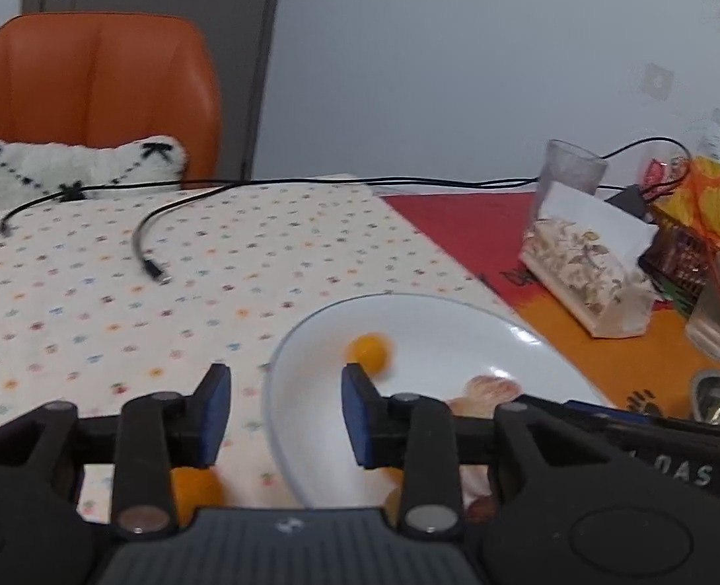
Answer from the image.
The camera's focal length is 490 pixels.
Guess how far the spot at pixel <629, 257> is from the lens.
Roughly 41.5 cm from the viewpoint.
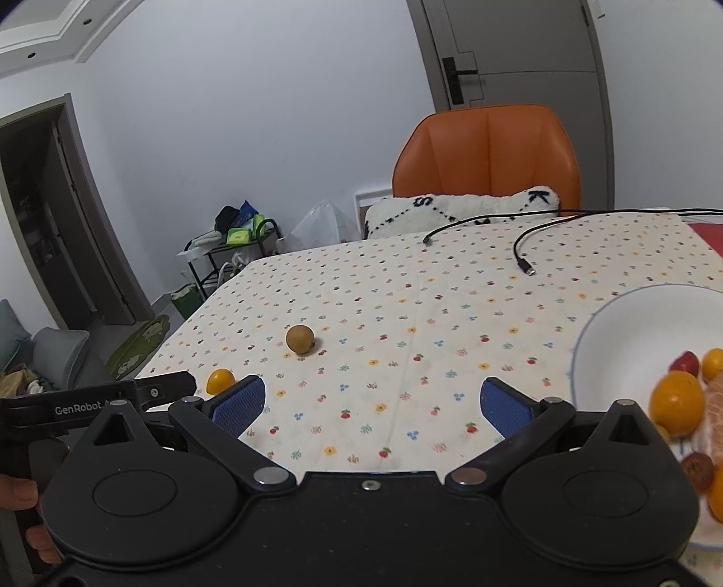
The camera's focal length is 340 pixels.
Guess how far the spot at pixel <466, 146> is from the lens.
Roughly 76.9 cm from the viewpoint.
